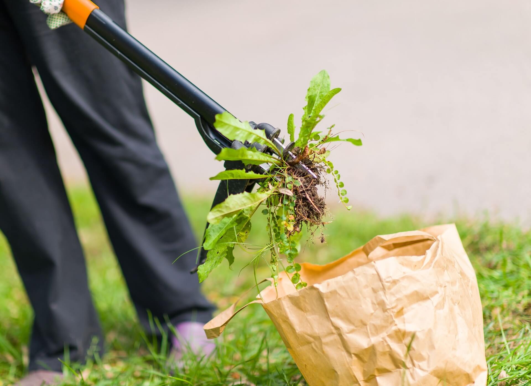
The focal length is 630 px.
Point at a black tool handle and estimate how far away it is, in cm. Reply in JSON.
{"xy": [159, 76], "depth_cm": 99.6}
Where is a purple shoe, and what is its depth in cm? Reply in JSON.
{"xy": [191, 340], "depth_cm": 128.0}
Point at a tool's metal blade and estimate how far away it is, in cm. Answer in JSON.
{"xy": [293, 157], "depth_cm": 92.5}
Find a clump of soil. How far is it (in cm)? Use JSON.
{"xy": [308, 195], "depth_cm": 91.7}
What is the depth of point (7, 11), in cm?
120.7
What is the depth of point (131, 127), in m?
1.28
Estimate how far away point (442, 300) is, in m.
0.88
